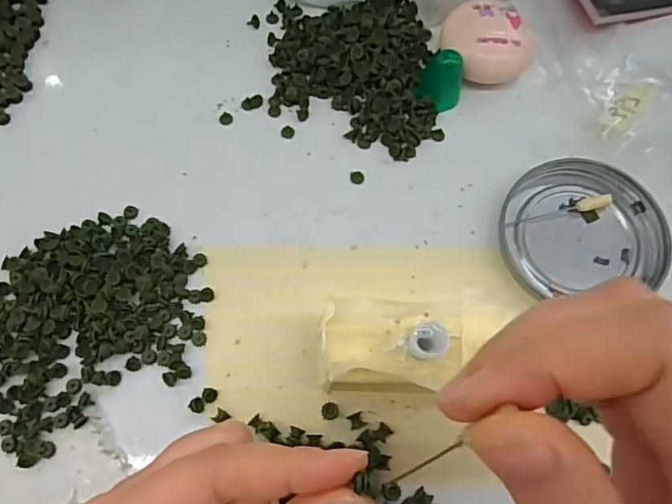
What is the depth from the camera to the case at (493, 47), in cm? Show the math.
Opposite edges: (438, 43), (535, 43)
Real size across the view ≈ 5.2 cm
Size in the image = 535 − 438 = 97 px
Focal length ≈ 550 px
Distance = focal length × real size ÷ size in the image = 550 × 5.2 ÷ 97 = 29.5 cm
